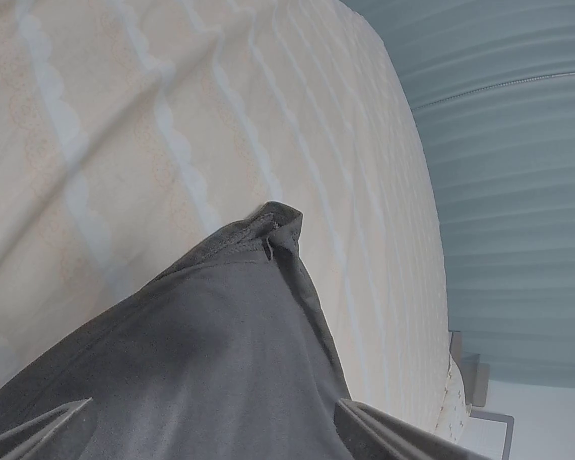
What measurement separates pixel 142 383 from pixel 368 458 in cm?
12.4

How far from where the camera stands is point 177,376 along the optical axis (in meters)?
0.136

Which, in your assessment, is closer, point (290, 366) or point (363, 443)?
point (363, 443)

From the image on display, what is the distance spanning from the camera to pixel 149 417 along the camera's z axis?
11.4 cm

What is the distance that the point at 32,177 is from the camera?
0.296 ft

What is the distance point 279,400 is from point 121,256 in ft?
0.587

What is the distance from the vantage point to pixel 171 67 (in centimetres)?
16.8

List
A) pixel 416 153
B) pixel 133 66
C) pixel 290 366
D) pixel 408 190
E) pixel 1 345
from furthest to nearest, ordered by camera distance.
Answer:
pixel 416 153 > pixel 408 190 > pixel 290 366 > pixel 133 66 > pixel 1 345

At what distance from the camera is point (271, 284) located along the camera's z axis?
0.211 m

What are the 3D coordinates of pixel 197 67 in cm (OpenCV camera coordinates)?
(-6.4, -13.3, 19.0)

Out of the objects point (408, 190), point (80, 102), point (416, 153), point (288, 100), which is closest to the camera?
point (80, 102)

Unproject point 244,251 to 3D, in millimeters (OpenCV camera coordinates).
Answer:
(-32, 16, 196)

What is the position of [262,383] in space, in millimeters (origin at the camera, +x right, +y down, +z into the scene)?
(-15, 121, 187)

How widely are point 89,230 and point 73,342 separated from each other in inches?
2.41

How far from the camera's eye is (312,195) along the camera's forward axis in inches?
11.17

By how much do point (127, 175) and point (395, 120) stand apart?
0.749 m

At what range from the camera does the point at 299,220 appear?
0.240 m

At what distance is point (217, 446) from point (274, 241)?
0.548 ft

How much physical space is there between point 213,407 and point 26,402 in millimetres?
122

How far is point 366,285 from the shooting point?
0.371 m

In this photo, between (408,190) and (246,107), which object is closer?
(246,107)

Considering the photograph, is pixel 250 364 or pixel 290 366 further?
pixel 290 366

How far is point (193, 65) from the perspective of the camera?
0.186m
